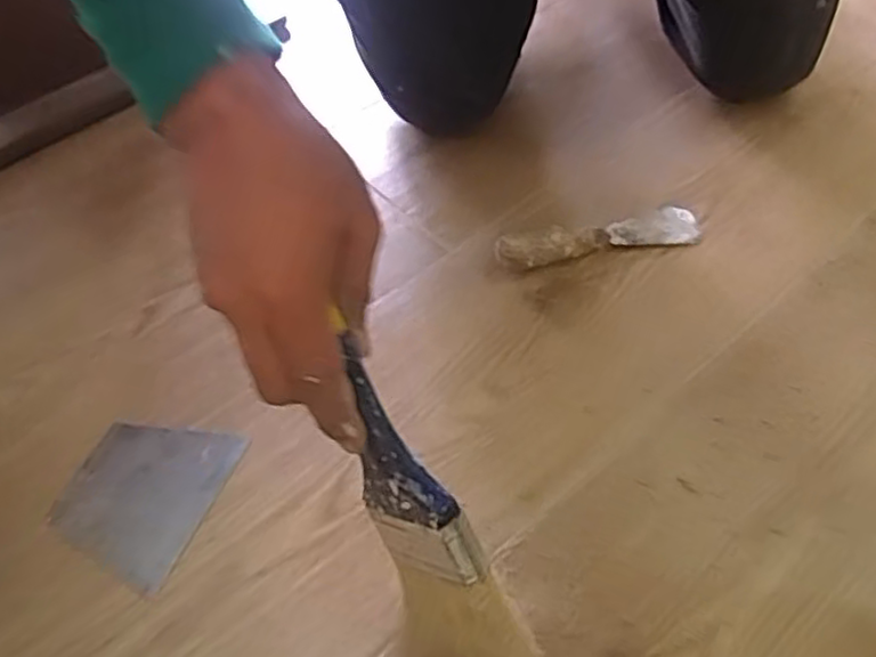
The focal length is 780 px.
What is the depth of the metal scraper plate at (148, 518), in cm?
49.4
